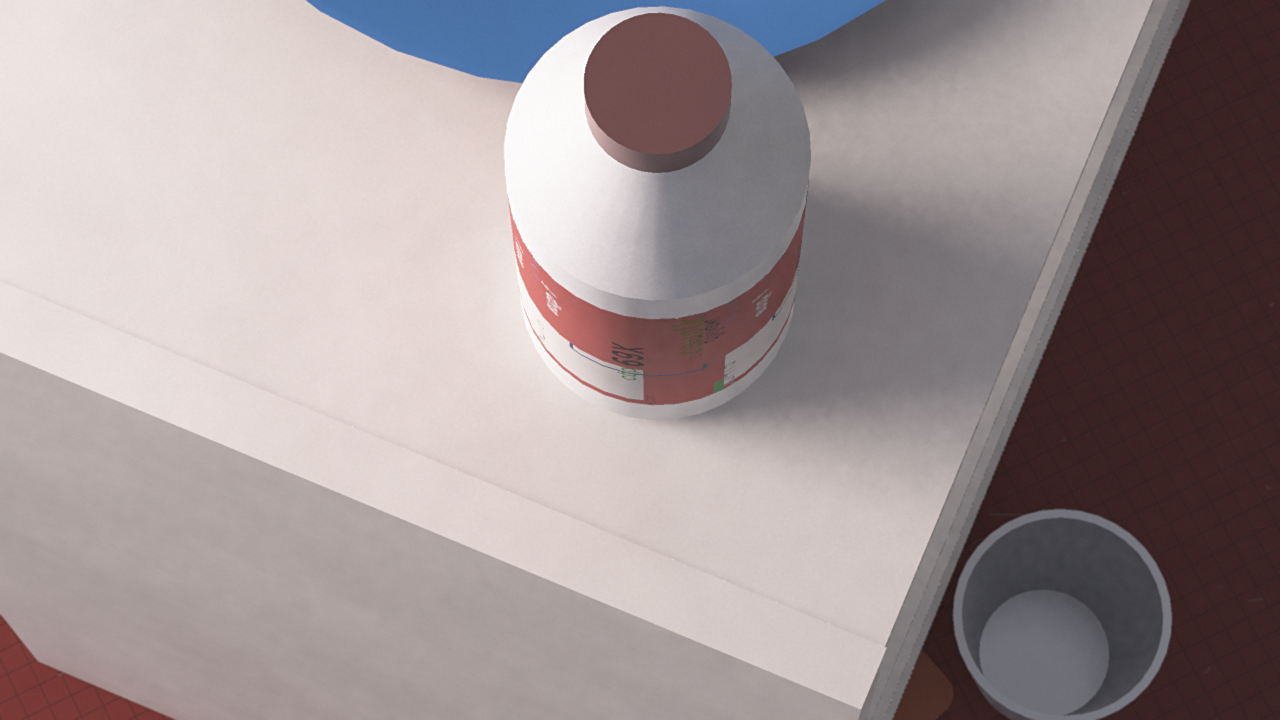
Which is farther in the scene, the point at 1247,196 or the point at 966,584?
the point at 1247,196

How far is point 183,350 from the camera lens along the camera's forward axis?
100.7 centimetres

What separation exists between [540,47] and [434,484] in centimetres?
10.6

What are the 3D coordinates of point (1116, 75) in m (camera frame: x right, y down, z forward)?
(0.114, -0.068, 1.023)

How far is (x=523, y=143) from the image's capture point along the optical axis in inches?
35.39

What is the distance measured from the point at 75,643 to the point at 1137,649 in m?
0.38

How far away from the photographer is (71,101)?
1022mm

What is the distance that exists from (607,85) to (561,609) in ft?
0.66

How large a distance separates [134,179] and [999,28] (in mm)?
211

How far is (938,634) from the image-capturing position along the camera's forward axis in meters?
1.58

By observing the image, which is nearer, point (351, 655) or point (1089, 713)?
point (351, 655)

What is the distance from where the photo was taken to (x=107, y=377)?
3.297 ft

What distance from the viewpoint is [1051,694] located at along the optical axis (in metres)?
1.57

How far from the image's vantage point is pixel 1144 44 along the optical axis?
1224mm

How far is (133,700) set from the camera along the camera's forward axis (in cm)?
157.5

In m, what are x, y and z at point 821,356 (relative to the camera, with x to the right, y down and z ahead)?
(0.043, -0.001, 1.006)

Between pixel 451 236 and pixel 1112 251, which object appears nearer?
pixel 451 236

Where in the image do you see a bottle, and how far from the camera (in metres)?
(657, 209), 0.880 metres
